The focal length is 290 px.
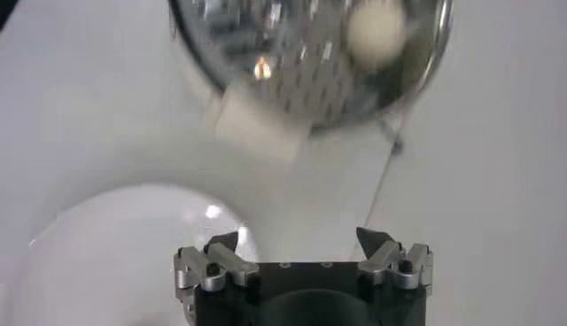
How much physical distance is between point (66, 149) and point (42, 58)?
113 mm

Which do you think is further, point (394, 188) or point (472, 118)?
point (394, 188)

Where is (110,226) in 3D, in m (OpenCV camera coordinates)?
(-0.230, 0.076, 0.380)

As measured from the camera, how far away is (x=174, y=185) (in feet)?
1.376

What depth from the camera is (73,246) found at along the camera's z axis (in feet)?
1.182

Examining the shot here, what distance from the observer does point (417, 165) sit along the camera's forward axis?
528 millimetres

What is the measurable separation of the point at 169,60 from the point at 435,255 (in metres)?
0.475

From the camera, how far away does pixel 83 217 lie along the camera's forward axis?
0.358 m

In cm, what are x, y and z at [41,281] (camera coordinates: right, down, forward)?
(-29.3, 13.5, 34.5)

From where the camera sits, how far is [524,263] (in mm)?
332

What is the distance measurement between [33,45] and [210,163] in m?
0.254

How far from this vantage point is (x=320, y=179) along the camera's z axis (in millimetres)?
515

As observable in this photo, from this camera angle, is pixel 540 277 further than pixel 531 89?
No

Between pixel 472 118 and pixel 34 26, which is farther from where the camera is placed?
pixel 472 118

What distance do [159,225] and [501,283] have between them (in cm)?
44.3

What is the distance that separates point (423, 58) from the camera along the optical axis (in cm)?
32.9

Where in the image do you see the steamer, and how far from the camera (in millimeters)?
(292, 81), 325 millimeters

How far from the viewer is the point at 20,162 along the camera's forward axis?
349 millimetres
